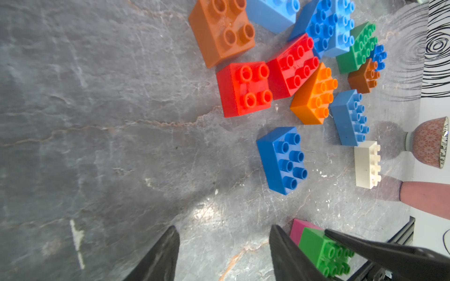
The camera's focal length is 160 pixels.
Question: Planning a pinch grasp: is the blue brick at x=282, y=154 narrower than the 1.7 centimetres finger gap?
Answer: nope

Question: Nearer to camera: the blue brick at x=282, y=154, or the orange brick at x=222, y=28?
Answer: I'd say the orange brick.

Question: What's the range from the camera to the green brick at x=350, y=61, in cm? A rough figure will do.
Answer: 20 centimetres or so.

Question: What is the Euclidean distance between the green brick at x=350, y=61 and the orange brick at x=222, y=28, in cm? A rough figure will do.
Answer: About 19 centimetres.

